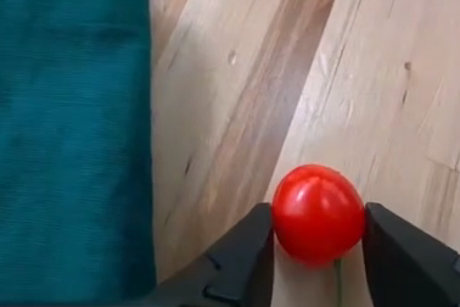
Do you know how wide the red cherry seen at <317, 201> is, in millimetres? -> I'd put it at 24 mm.
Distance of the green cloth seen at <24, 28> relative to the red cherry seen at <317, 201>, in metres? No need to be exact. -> Just about 0.09 m.
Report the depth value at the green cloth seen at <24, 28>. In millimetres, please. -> Close to 102 mm.
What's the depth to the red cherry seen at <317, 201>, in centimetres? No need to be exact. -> Estimated at 10 cm.
